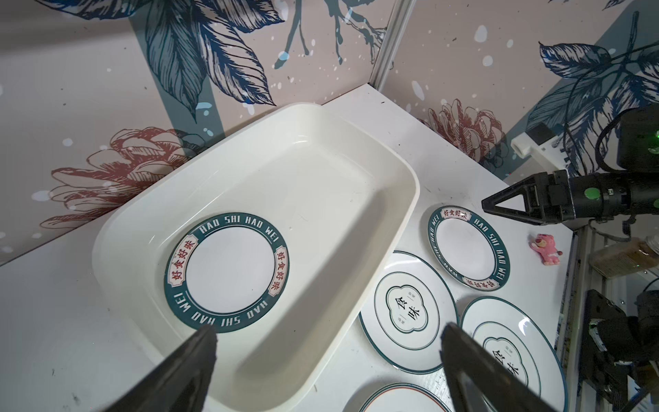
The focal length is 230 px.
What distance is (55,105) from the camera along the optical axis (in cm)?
28.2

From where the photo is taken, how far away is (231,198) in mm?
440

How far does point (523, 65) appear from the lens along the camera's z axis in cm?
54.6

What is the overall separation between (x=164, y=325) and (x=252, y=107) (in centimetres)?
40.6

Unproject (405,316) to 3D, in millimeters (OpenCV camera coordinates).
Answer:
(132, 183, 393)

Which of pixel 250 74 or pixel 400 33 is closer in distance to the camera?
pixel 250 74

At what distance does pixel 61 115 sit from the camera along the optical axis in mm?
292

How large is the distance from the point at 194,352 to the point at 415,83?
84.2cm

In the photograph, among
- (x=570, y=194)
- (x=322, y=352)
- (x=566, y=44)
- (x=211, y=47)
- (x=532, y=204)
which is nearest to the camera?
(x=322, y=352)

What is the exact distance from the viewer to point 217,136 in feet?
1.585

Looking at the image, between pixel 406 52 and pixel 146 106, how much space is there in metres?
0.696

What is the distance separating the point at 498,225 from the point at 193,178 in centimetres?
65.9

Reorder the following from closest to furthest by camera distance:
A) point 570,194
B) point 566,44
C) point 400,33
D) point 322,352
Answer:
point 322,352 < point 570,194 < point 566,44 < point 400,33

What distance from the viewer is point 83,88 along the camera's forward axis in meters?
0.292

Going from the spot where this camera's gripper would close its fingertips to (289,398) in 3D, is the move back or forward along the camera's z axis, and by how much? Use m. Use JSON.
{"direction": "forward", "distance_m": 0.142}

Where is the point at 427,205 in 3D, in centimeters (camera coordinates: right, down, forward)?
(23.3, 0.9, 54.5)

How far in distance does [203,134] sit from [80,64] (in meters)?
0.190

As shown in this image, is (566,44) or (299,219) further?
(566,44)

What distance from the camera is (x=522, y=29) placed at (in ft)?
1.694

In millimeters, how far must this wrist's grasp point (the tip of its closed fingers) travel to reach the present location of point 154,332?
278

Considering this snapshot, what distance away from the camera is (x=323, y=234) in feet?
1.459

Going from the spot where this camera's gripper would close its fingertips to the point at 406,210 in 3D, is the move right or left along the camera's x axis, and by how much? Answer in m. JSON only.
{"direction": "right", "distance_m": 0.138}

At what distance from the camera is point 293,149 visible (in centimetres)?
54.1

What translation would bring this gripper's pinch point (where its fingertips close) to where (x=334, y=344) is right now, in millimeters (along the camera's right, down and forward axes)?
(8, 106, 176)

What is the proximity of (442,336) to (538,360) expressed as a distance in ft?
1.601

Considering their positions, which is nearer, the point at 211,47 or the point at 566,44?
the point at 211,47

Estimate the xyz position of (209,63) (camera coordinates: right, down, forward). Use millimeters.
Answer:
(-199, -216, 390)
